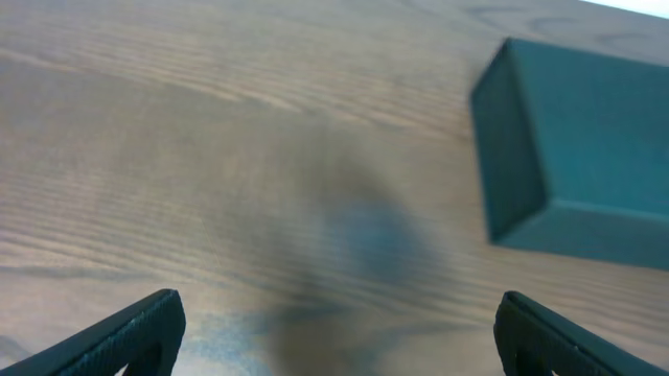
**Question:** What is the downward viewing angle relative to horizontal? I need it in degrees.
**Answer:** approx. 59 deg

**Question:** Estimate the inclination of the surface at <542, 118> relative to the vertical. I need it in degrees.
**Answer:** approx. 89 deg

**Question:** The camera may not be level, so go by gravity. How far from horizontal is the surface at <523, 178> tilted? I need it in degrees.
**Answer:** approx. 89 deg

